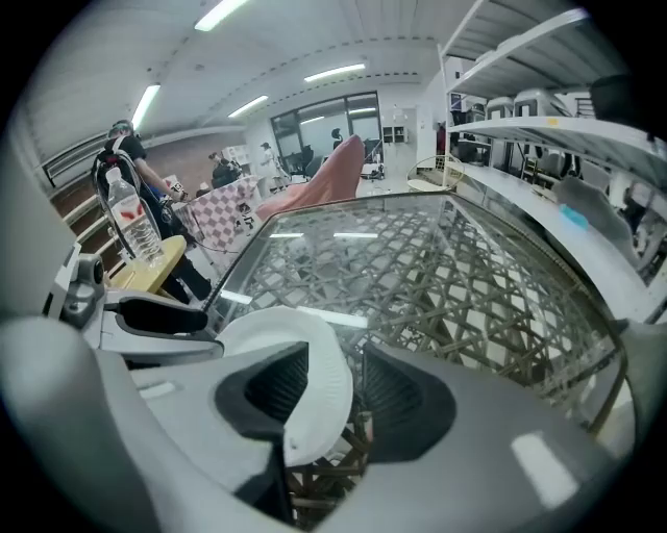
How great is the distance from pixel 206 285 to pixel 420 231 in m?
1.807

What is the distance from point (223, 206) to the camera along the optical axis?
1282 mm

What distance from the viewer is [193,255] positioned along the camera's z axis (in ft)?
6.936

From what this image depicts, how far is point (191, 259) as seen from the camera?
6.596ft

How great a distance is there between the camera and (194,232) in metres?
1.069

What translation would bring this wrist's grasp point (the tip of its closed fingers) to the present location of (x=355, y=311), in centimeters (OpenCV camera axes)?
(3.0, 0.0, 6.8)

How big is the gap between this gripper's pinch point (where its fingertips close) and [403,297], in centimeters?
11.5

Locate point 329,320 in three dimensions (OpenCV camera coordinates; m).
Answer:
(-0.007, 0.062, 0.172)

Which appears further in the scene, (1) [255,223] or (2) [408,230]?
(1) [255,223]

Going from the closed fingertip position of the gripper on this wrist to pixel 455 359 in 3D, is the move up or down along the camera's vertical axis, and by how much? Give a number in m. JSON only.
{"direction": "down", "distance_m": 0.034}

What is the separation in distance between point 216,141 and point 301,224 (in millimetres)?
5458

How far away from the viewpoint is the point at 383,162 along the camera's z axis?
154.24 inches

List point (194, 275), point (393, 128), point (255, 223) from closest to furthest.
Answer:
point (194, 275) < point (255, 223) < point (393, 128)

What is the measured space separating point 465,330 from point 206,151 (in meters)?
5.574

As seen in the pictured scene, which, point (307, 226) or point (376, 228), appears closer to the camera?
point (376, 228)

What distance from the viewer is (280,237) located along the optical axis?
34.9 cm

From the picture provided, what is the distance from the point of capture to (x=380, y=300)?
180 mm

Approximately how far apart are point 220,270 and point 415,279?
76.79 inches

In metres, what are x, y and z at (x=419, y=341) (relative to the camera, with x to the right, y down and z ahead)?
(0.082, 0.075, 0.135)

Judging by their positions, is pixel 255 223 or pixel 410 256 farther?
pixel 255 223

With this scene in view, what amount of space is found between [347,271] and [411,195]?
0.378 m

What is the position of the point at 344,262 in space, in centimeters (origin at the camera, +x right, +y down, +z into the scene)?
(1.3, -0.4, 24.6)

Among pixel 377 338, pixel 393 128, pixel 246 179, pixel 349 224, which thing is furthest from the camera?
pixel 393 128

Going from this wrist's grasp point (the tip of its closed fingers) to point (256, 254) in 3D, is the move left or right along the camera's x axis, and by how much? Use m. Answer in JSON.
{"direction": "left", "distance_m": 0.157}

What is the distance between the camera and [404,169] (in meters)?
3.633

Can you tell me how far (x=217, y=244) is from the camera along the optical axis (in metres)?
1.296

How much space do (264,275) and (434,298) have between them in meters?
0.253
